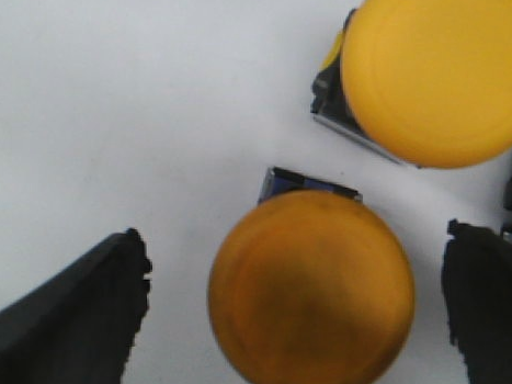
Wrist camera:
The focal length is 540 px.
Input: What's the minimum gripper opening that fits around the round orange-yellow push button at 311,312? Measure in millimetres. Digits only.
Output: 38
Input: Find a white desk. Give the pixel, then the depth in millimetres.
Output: 107,67, 173 millimetres
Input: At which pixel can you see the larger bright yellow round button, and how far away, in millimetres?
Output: 445,64, 99 millimetres
